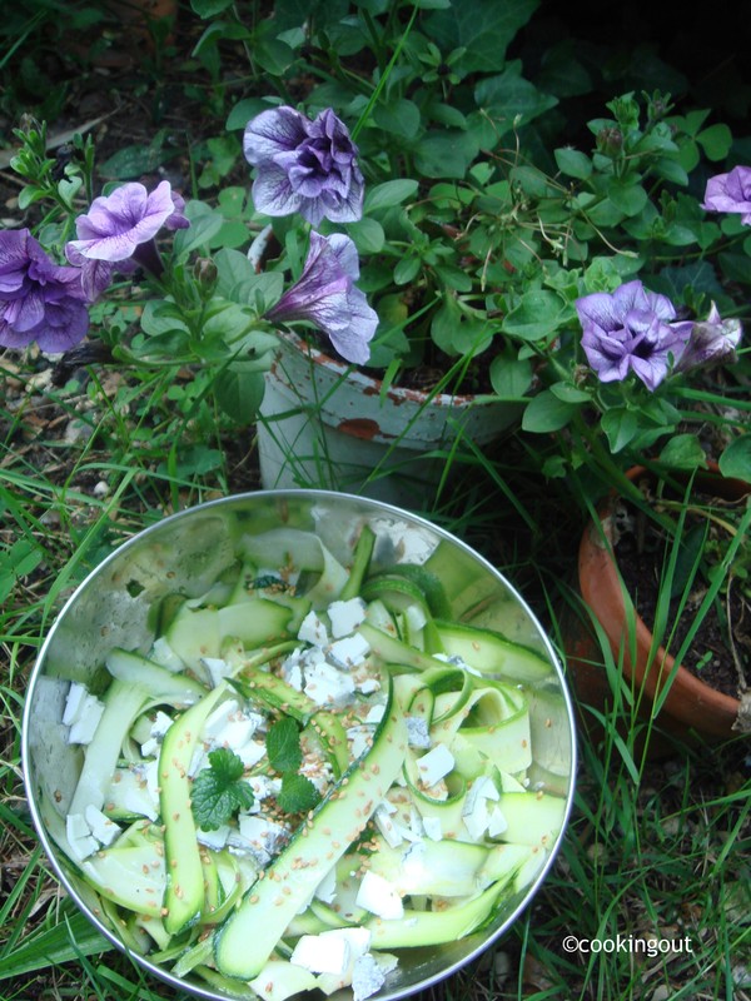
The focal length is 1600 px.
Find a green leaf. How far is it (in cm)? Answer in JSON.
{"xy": [219, 790], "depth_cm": 66.1}
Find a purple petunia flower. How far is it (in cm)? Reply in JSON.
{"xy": [332, 298], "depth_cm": 62.6}
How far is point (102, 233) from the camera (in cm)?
59.7
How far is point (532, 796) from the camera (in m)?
0.667
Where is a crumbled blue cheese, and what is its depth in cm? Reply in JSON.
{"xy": [481, 807], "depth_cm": 66.6}
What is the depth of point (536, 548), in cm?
80.1
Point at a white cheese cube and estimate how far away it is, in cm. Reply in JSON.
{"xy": [332, 955], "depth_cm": 62.5}
